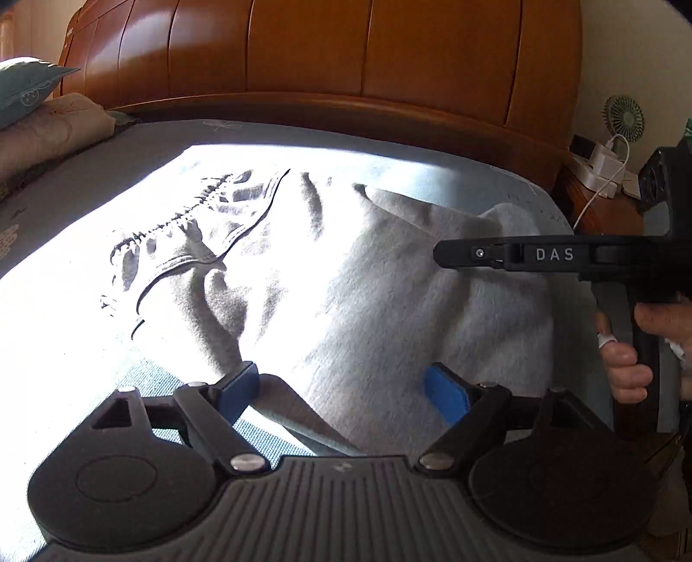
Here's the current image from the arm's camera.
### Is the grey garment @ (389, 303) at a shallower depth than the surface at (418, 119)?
yep

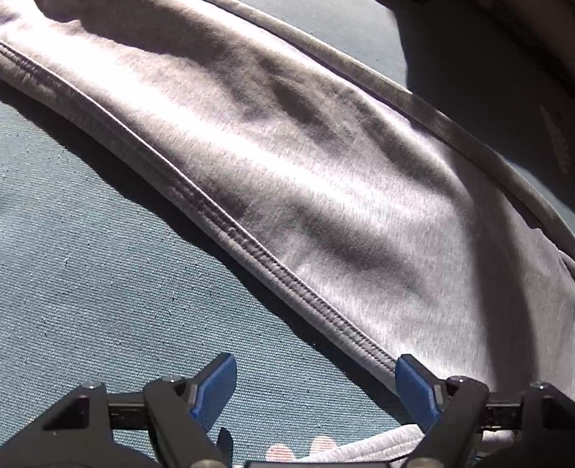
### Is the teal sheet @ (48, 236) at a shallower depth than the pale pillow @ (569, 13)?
yep

